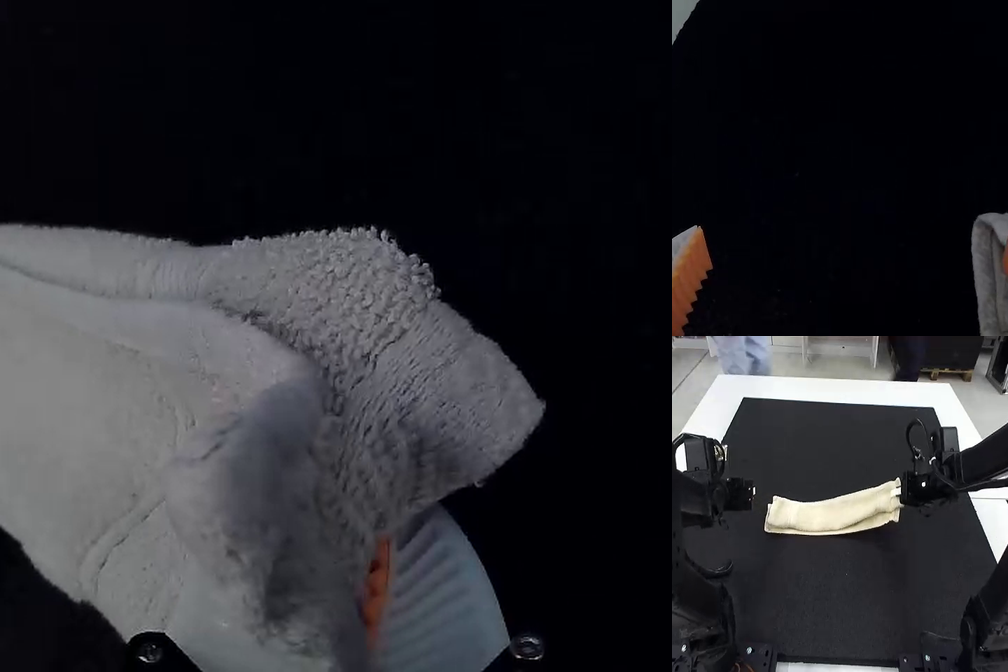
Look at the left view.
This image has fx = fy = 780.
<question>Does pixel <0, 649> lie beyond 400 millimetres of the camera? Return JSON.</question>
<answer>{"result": false}</answer>
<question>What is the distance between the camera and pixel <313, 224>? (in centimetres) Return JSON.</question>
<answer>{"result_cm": 22.4}</answer>
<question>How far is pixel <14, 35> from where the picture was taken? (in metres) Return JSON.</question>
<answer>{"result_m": 0.341}</answer>
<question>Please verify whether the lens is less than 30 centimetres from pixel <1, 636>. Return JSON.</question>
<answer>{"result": true}</answer>
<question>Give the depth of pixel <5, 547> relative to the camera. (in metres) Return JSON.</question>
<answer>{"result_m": 0.249}</answer>
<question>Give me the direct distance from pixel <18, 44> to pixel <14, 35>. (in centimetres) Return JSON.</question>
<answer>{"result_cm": 1.2}</answer>
